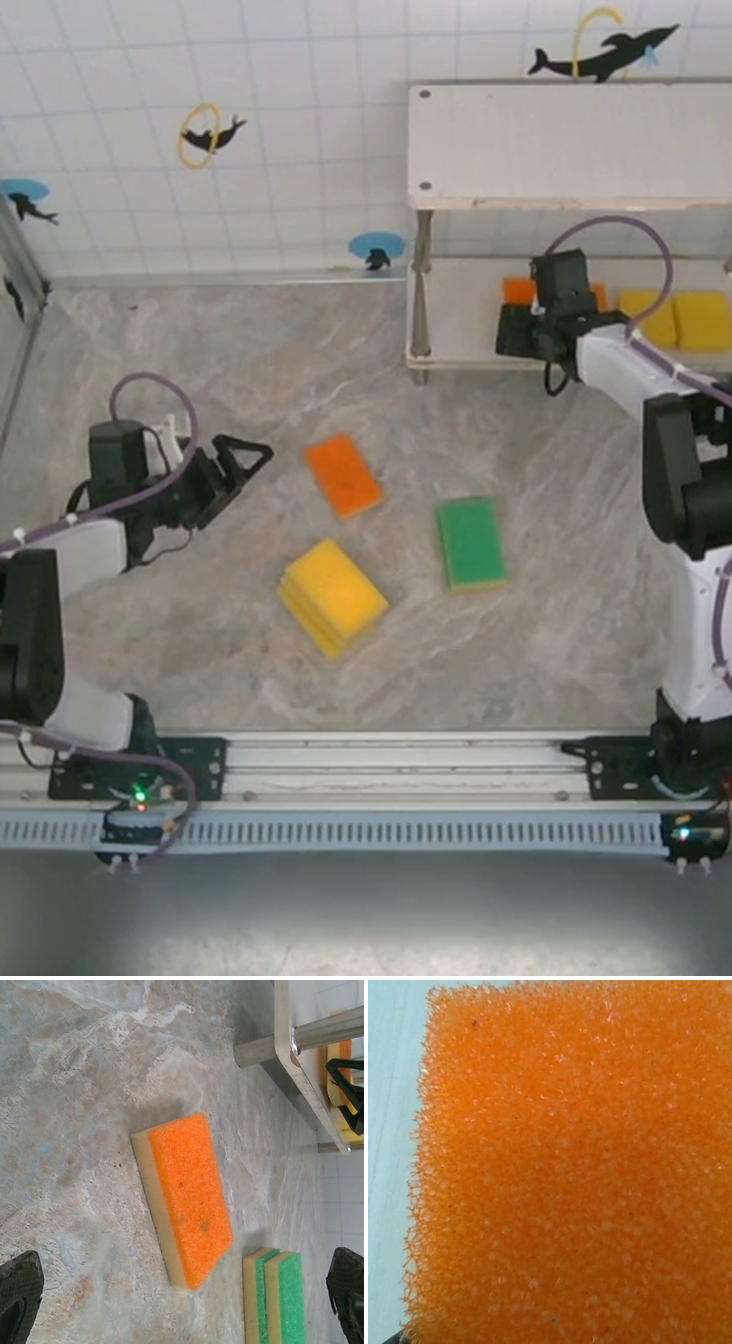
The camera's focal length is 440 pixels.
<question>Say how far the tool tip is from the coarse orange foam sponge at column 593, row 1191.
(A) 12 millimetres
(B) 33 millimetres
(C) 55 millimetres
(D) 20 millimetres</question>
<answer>(B) 33 millimetres</answer>
